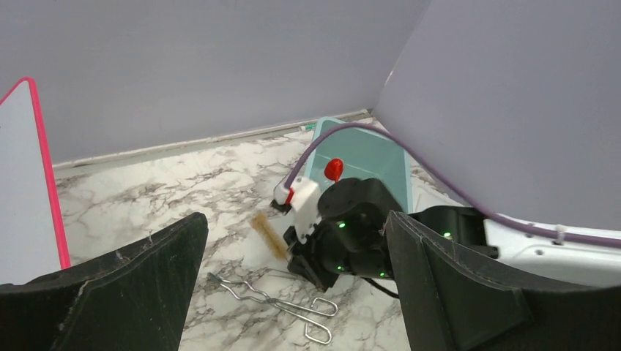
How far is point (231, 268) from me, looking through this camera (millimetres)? 569 millimetres.
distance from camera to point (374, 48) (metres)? 0.85 metres.
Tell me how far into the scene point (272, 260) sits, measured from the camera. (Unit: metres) 0.60 metres.
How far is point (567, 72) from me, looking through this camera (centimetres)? 63 centimetres.
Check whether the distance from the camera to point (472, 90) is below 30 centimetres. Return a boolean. False
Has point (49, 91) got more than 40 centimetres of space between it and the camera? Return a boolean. True
